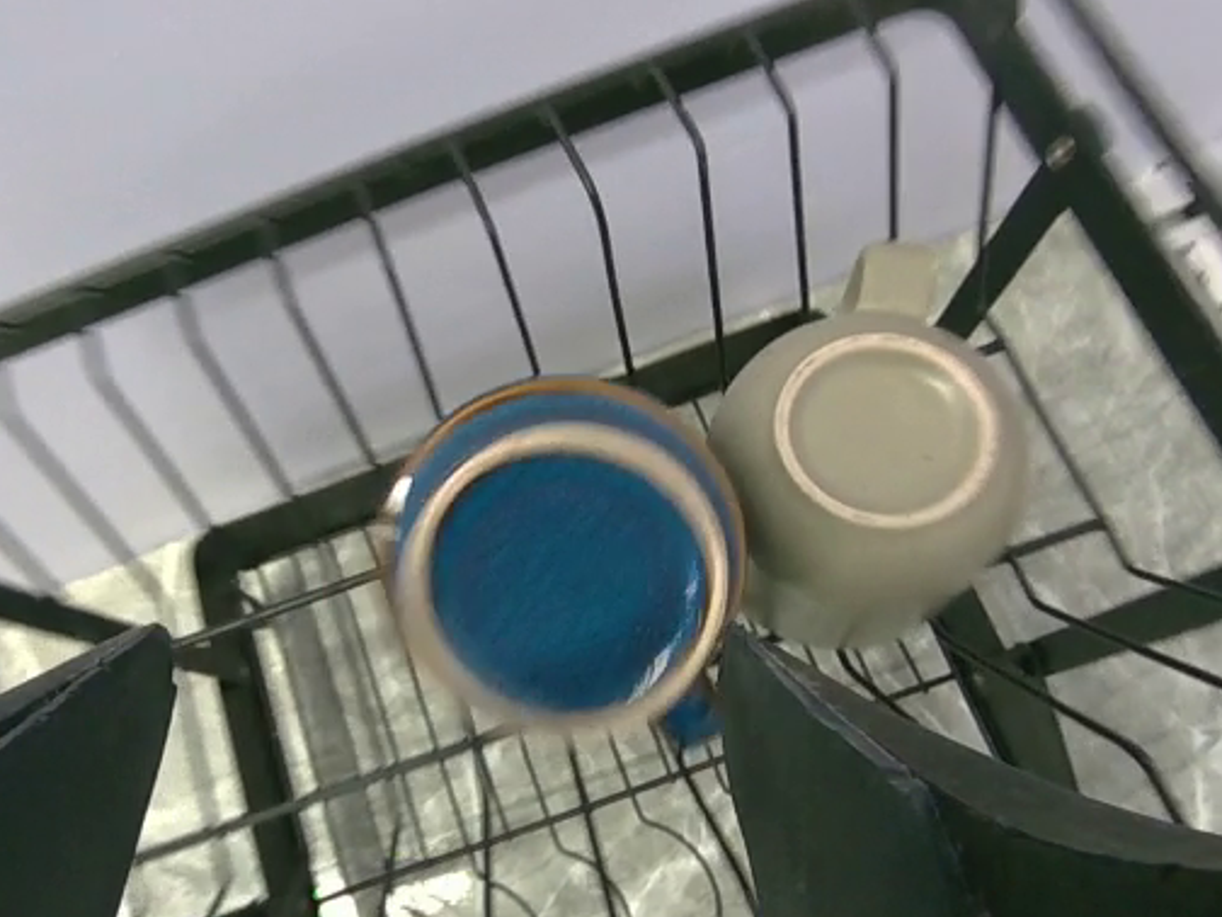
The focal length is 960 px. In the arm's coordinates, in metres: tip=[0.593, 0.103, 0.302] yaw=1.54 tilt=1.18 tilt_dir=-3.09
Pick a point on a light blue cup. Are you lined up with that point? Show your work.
Light blue cup: pixel (568, 530)
Spot straight below the gripper: (447, 661)
Gap right in the picture ≈ 0.020 m
Gap up in the picture ≈ 0.021 m
Picture right, in the arm's axes = (cos(yaw), sin(yaw)) = (cos(1.54), sin(1.54)) = (0.031, 1.000)
Picture up, in the arm's axes = (-sin(yaw), cos(yaw)) = (-1.000, 0.031)
Move = gap right · picture right + gap up · picture up = 0.020 · (0.031, 1.000) + 0.021 · (-1.000, 0.031) = (-0.020, 0.021) m
Goal = tip + move = (0.593, 0.103) + (-0.020, 0.021) = (0.573, 0.124) m
Length of the move = √((-0.020)² + 0.021²) = 0.029 m
Lined up (within 0.02 m)? 0.029 ≥ 0.02, so no
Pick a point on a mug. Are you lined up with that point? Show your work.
Mug: pixel (871, 445)
Spot straight below the gripper: (447, 661)
Gap right in the picture ≈ 0.076 m
Gap up in the picture ≈ 0.043 m
Picture right, in the arm's axes = (cos(yaw), sin(yaw)) = (cos(1.54), sin(1.54)) = (0.031, 1.000)
Picture up, in the arm's axes = (-sin(yaw), cos(yaw)) = (-1.000, 0.031)
Move = gap right · picture right + gap up · picture up = 0.076 · (0.031, 1.000) + 0.043 · (-1.000, 0.031) = (-0.041, 0.077) m
Goal = tip + move = (0.593, 0.103) + (-0.041, 0.077) = (0.552, 0.180) m
Length of the move = √((-0.041)² + 0.077²) = 0.087 m
Lined up (within 0.02 m)? 0.087 ≥ 0.02, so no
